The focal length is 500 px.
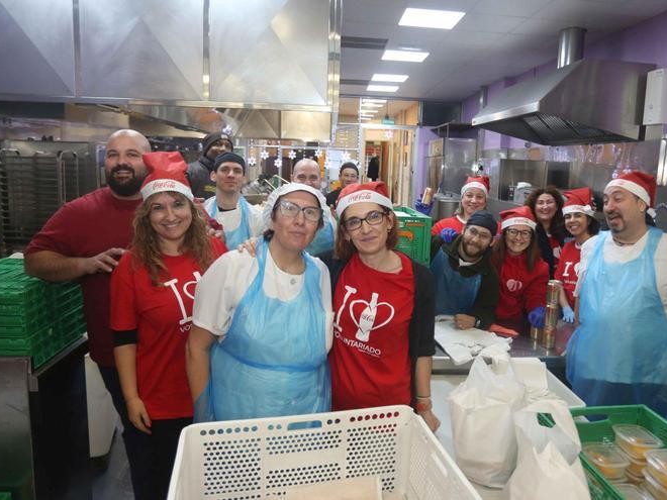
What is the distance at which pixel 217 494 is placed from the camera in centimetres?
96

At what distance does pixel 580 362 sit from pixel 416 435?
1432 mm

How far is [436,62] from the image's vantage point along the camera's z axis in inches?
260

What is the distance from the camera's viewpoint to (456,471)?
0.80m

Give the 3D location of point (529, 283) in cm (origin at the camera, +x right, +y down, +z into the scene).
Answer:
(108, 18, 265)

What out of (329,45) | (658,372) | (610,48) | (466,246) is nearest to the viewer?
(658,372)

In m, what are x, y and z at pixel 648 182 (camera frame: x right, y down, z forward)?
(1.44, -0.31, 2.17)

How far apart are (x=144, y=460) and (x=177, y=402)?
284 millimetres

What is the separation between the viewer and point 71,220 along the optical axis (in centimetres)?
195

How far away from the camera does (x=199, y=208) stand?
6.09ft

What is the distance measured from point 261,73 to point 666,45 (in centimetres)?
344

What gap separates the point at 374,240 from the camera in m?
1.56

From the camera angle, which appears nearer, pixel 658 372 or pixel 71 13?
pixel 658 372

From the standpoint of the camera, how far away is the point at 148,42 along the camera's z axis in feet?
9.66

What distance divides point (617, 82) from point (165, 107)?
3.69 m

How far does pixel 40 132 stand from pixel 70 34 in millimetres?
1333

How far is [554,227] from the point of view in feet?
10.8

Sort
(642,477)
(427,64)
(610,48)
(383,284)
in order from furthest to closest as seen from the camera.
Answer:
(427,64)
(610,48)
(383,284)
(642,477)

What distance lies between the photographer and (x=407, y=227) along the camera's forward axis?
2.54m

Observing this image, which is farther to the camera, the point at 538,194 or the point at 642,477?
the point at 538,194

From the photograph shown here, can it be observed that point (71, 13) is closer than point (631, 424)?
No

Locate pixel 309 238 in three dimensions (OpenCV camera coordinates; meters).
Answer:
(-0.07, -0.03, 1.53)

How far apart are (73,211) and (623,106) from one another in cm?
428
